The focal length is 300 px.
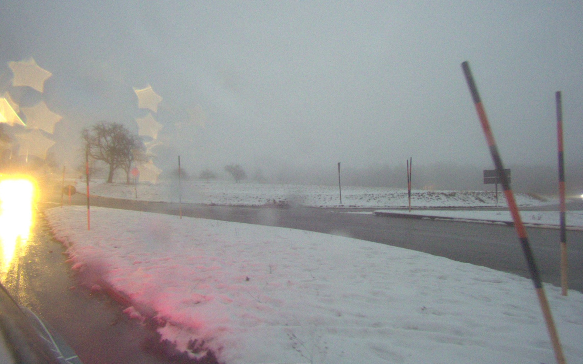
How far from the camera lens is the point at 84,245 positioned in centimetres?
673

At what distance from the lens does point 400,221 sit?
11.0 metres

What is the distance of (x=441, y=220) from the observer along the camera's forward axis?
37.9 ft

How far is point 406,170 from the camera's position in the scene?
13.1 metres

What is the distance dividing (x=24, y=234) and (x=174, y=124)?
10.3 metres

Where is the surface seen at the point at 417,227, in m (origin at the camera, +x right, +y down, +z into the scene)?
(4.12, 1.43, 9.58)

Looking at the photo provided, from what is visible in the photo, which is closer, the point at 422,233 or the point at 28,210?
the point at 422,233

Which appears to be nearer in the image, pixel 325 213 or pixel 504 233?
pixel 504 233

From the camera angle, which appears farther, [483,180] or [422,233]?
[483,180]

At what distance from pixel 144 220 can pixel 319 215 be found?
6984 millimetres

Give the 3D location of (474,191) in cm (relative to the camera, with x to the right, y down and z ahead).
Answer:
(2059, 116, 3324)

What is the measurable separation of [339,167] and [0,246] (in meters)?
17.5

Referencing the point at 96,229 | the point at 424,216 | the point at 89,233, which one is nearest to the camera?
the point at 89,233

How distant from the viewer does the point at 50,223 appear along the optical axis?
1145 centimetres

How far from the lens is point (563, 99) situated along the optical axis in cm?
326

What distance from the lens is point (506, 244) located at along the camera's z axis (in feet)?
22.9

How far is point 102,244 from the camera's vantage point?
7502 millimetres

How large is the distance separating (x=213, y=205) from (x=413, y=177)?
13.7m

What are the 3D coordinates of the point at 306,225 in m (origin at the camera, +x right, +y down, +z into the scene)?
(0.68, 1.47, 10.34)

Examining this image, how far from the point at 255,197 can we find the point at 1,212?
1516cm

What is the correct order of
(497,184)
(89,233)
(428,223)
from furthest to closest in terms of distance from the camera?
(497,184) > (428,223) > (89,233)

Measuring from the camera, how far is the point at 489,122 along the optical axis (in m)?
2.21

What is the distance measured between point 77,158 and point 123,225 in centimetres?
4170
